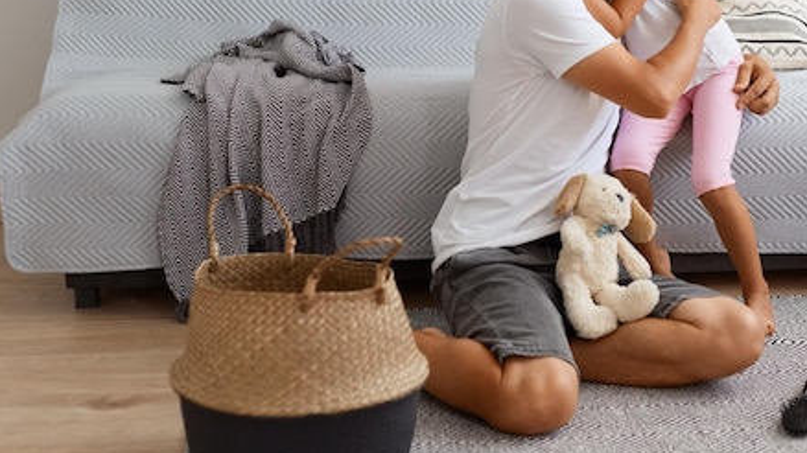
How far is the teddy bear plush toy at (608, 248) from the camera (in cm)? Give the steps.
Edge pixels: (591, 174), (600, 338)
True size: about 25.9 cm
Size in pixels = sqrt((600 - 591)^2 + (338 - 174)^2) = 164 px
Focal length: about 1450 px
Distance = focal length * true size / size in pixels = 1450 * 25.9 / 164 = 229.0 cm
